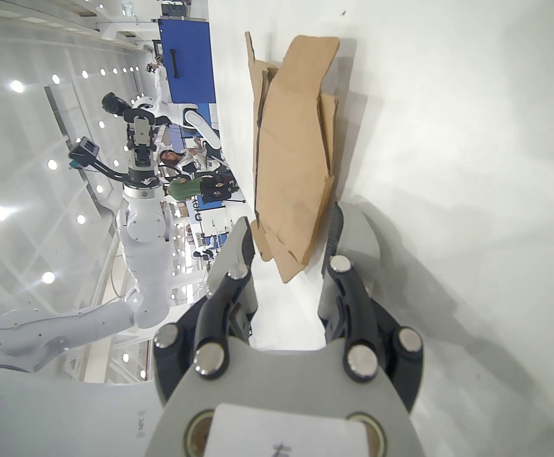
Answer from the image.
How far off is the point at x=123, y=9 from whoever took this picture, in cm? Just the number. 433.8
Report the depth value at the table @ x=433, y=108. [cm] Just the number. 7.1
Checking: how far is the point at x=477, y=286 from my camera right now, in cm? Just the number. 6.7
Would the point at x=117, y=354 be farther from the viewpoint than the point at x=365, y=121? Yes
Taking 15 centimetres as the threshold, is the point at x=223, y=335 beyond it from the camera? No
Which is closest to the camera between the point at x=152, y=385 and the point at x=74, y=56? point at x=152, y=385
